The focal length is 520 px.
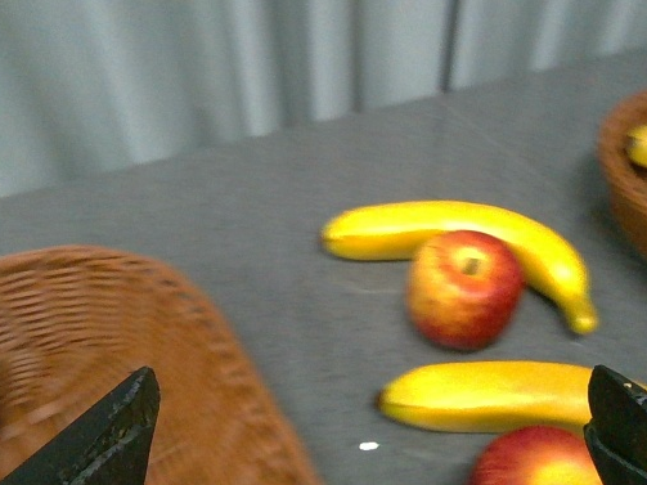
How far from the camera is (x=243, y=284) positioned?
374mm

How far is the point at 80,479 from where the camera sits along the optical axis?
2.73 inches

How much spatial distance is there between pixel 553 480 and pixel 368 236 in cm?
20.6

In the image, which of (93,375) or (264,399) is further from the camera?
(93,375)

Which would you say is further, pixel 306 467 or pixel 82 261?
pixel 82 261

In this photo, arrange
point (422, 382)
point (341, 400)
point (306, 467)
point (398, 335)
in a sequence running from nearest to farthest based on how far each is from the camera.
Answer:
1. point (306, 467)
2. point (422, 382)
3. point (341, 400)
4. point (398, 335)

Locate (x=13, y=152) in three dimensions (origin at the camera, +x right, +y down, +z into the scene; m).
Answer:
(-0.285, -0.083, 0.470)

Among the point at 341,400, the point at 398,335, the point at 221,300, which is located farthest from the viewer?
the point at 221,300

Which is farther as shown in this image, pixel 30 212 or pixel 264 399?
pixel 30 212

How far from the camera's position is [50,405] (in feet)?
0.934

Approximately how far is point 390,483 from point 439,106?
43.9cm

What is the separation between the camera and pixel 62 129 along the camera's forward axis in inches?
19.82

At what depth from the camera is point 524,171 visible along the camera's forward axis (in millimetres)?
475

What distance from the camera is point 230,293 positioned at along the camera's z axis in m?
0.367

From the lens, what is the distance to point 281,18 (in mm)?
522

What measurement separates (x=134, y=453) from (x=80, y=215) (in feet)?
1.351

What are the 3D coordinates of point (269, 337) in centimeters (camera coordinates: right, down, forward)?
(-3.6, 6.3, 33.6)

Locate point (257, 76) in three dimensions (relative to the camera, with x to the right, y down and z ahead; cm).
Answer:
(-6.5, -16.5, 52.0)

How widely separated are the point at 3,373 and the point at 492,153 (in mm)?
442

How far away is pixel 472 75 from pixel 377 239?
34.9 centimetres

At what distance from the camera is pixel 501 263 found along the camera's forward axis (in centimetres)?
29.7

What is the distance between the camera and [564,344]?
1.065ft

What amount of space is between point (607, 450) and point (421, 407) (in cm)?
18.4
